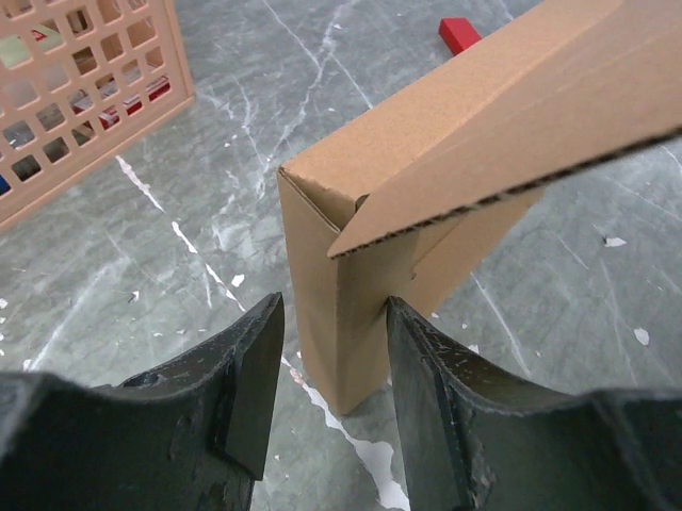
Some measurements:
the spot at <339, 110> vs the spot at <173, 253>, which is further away The more distant is the spot at <339, 110>.
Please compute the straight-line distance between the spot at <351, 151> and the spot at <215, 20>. It comes to 38.9 cm.
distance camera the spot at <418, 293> Its depth is about 18.0 cm.
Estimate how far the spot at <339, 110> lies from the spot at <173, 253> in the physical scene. 18.4 cm
